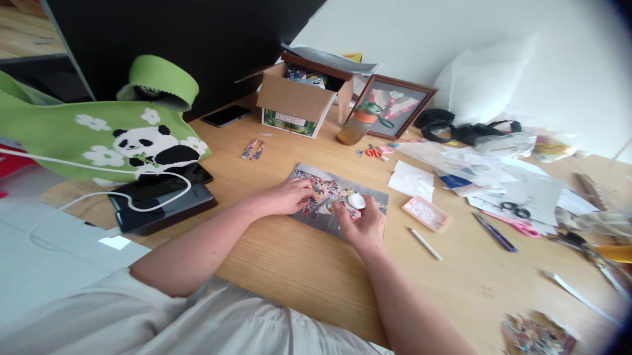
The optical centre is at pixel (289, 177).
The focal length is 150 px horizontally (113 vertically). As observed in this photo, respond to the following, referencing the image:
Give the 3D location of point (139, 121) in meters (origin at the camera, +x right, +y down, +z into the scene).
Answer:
(-0.237, -0.117, 0.245)

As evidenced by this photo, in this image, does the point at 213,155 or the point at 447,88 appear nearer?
the point at 213,155

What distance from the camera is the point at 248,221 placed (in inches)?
9.44

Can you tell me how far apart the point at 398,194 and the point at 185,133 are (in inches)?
21.69

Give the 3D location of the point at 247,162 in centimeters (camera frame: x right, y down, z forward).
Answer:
(-10.6, -5.0, 40.4)

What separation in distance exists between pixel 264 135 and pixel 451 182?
0.61 m

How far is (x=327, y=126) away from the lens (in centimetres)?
58.9

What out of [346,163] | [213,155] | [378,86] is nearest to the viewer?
[213,155]

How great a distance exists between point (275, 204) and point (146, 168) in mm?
273

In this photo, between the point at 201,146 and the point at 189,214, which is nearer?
the point at 189,214

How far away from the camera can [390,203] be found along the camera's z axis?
390mm

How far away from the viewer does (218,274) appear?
0.25m

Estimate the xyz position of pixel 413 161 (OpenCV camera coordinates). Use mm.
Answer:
(424, -70, 525)

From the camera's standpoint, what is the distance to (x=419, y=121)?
0.71 metres

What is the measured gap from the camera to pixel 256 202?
247mm

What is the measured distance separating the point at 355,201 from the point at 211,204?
0.27 metres

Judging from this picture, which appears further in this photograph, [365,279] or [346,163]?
[346,163]

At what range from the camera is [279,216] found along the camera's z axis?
1.041ft

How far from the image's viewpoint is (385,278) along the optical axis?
221mm

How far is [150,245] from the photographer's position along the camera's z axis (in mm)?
255

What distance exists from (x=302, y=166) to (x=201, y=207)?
0.27m

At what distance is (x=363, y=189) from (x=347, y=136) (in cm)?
24.2

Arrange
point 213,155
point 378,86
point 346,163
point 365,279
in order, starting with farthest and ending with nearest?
point 378,86
point 346,163
point 213,155
point 365,279
